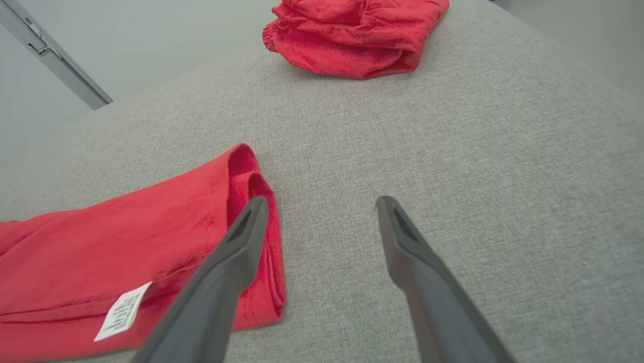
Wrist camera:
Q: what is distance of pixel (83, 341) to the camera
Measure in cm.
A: 16.9 centimeters
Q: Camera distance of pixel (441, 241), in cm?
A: 15.6 centimeters
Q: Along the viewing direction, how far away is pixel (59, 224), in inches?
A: 8.1 inches
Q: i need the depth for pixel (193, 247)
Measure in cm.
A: 15.2 centimeters
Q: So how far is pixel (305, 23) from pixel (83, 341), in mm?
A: 297 millimeters
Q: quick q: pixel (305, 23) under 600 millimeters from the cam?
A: yes
